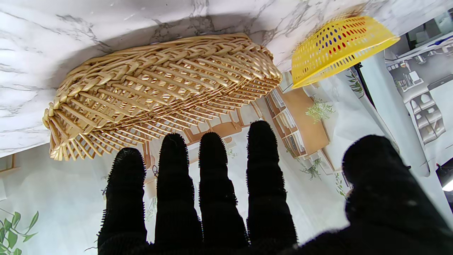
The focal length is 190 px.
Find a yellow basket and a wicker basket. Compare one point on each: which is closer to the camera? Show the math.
Yellow basket: pixel (353, 37), depth ≈ 30.5 cm
Wicker basket: pixel (143, 91), depth ≈ 17.0 cm
Depths: 17.0 < 30.5
Closer to the camera: wicker basket
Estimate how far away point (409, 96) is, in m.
1.850
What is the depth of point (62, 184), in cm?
54.7
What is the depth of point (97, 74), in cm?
17.1
